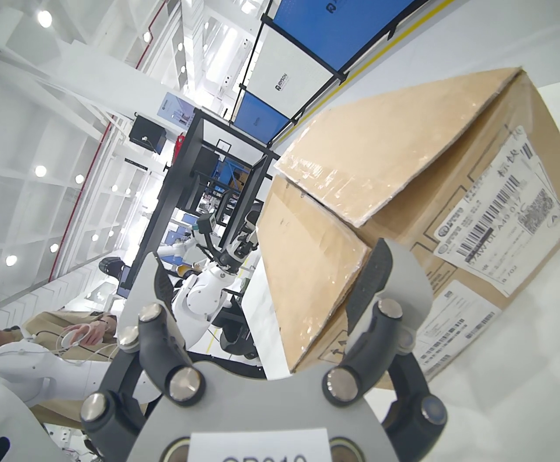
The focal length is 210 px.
Guess how far pixel (x=450, y=73) is from the lens.
A: 42.0 inches
B: 86.8 inches
C: 20.3 inches
A
If I'm looking through this camera, how far away is pixel (x=271, y=83)?
A: 119.1 inches
B: 250.6 inches
A
How far is pixel (x=462, y=416) from me, looking through this camera?
A: 7.0 inches
B: 10.7 inches
C: 3.0 inches
D: 4.6 inches
A
Which is further off, pixel (x=471, y=411) or pixel (x=103, y=79)?
A: pixel (x=103, y=79)
B: pixel (x=471, y=411)
A
farther from camera: pixel (x=72, y=73) or pixel (x=457, y=337)?
A: pixel (x=72, y=73)
B: pixel (x=457, y=337)
A
Please compute the straight-line distance between pixel (x=103, y=79) and pixel (x=450, y=73).
A: 867.6 inches
B: 400.2 inches
C: 184.6 inches
C
